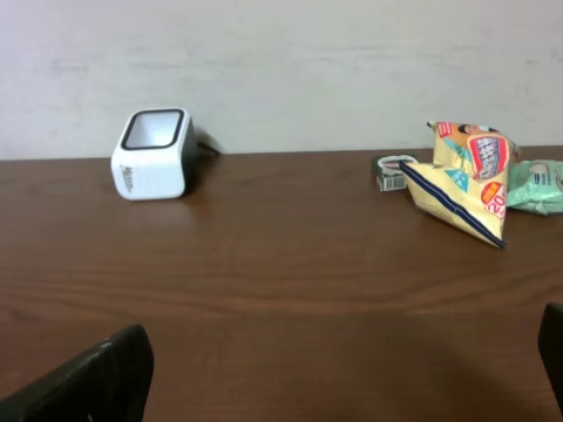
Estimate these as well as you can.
Which direction and how far sideways to align the fingertips with the teal packet at (540, 195)? -> About 8.9 inches to the right.
In this image, how far are the gripper's fingertips from the yellow snack bag at (459, 185)? -> About 13.2 inches straight-line.
